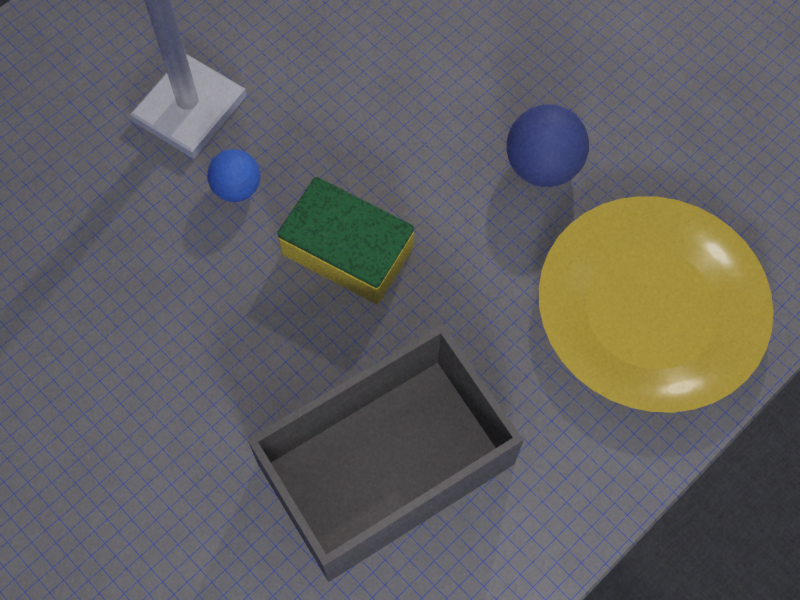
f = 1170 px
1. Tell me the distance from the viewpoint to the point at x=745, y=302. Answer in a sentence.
The range from the camera to the point at x=745, y=302 is 91.6 cm.
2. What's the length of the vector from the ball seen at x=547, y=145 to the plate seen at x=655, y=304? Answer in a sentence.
distance from the ball seen at x=547, y=145 to the plate seen at x=655, y=304 is roughly 15.2 cm
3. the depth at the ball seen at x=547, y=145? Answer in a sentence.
The distance from the camera to the ball seen at x=547, y=145 is 91.3 cm.
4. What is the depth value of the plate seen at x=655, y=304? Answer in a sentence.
Along the camera's viewing axis, the plate seen at x=655, y=304 is 92.5 cm out.
